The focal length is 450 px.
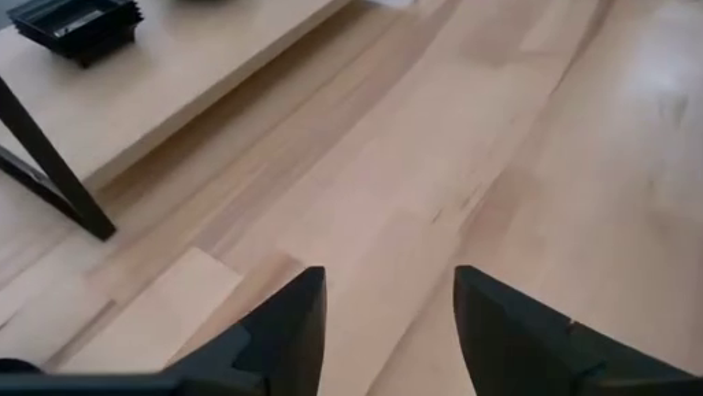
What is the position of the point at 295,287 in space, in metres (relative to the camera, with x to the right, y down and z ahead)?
(-0.012, 0.019, 0.092)

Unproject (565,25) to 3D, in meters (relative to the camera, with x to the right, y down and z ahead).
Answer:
(0.205, -0.166, 0.428)

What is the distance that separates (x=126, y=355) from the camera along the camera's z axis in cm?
22.8

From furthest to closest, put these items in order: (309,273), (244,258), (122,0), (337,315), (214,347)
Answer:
(122,0), (244,258), (337,315), (309,273), (214,347)

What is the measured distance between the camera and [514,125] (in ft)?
1.11

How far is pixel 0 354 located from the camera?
0.753 ft

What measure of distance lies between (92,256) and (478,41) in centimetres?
36.0

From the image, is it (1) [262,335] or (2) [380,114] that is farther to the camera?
(2) [380,114]

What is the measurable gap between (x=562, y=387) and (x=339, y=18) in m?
0.44

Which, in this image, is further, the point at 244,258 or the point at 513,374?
the point at 244,258

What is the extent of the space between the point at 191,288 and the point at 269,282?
0.04 meters

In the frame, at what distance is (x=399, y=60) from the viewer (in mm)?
396

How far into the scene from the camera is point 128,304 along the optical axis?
24.7 centimetres

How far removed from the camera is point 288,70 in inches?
15.35

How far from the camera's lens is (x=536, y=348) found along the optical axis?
6.6 cm

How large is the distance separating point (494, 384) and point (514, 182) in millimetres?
238

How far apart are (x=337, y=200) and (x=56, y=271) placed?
6.88 inches

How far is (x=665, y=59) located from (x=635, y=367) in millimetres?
433

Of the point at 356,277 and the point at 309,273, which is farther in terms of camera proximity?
the point at 356,277

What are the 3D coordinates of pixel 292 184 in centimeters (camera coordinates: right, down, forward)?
(-4.0, -0.9, 30.4)

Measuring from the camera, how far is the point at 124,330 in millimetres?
237

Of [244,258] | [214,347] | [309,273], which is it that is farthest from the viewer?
[244,258]

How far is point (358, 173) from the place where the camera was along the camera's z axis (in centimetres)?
30.8
